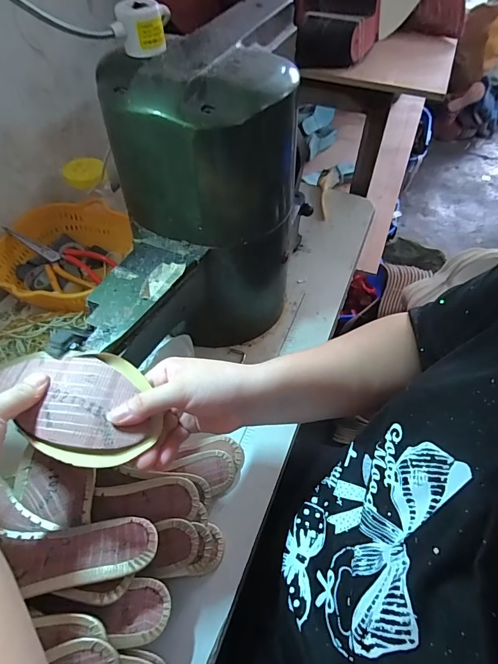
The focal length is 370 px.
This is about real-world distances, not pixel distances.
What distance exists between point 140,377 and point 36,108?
0.545 m

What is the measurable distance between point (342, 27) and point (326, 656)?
87.3cm

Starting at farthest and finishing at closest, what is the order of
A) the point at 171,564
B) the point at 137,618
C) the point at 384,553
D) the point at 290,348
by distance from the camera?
the point at 290,348 > the point at 171,564 > the point at 137,618 > the point at 384,553

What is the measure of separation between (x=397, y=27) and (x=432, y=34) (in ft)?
0.247

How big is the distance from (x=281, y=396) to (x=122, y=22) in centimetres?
35.8

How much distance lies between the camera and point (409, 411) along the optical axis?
0.247 m

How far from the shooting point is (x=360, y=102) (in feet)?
2.326

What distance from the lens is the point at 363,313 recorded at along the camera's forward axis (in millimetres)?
1309

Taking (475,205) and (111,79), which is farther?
(475,205)

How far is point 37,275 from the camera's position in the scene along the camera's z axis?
0.612 meters

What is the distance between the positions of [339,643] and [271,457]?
220 mm

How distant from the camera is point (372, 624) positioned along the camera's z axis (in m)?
0.176

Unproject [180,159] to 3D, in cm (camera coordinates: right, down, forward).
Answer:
(-6.4, -16.1, 37.0)

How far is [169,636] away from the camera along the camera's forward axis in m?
0.347

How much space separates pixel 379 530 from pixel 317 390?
13.2cm

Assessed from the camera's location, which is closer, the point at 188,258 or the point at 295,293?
the point at 188,258

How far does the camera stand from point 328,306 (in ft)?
2.077

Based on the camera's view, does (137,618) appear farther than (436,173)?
No

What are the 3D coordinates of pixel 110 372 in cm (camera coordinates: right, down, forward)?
(-12.0, 3.8, 32.1)

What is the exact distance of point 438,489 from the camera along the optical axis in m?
0.212

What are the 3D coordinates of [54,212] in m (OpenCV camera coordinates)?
(-0.323, -0.193, 0.645)

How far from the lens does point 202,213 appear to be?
1.322 ft

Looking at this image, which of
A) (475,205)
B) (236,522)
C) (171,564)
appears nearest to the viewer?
(171,564)
